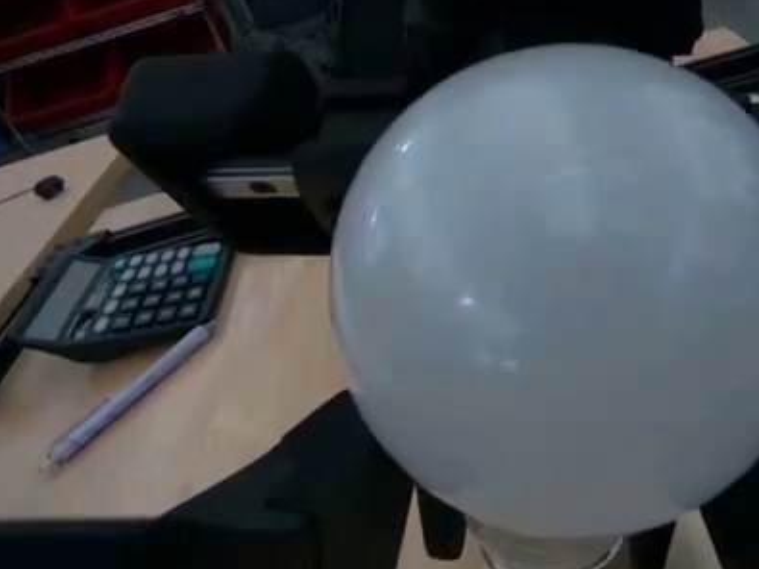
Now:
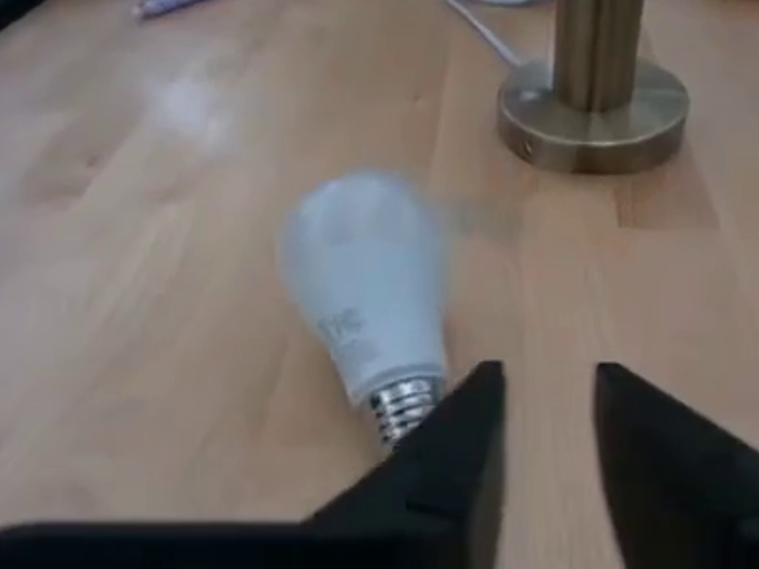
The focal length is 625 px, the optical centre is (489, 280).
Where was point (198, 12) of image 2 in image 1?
[116, 441]
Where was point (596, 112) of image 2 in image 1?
out of view
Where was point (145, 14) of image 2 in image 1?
[57, 462]
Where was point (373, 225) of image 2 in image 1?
out of view
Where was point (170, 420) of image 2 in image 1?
out of view
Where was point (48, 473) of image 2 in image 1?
out of view
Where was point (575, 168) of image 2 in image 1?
out of view
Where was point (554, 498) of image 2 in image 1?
out of view
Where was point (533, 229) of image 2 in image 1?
out of view
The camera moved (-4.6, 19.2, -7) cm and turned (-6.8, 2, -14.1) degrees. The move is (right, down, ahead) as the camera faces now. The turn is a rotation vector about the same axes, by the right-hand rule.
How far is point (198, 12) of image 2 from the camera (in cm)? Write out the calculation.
Same point in image 1: (116, 441)
Lens distortion: small
Corrected for the turn = (116, 441) rotated by (6.8, -2, 14.1) degrees = (72, 269)
Shift in y = 269 - 12 = 257 px
Pixels from centre = 269 - 280 = -11 px
Depth = (focal length * move down - pixels from centre * move ahead) / shift = (625 * 19.2 - (-11) * (-7)) / 257 = (12000 - 77) / 257 = 11923 / 257 = 46.4 cm
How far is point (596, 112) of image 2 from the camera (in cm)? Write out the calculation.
Same point in image 1: out of view, so can't triangulate
Depth ≈ 29.9 cm
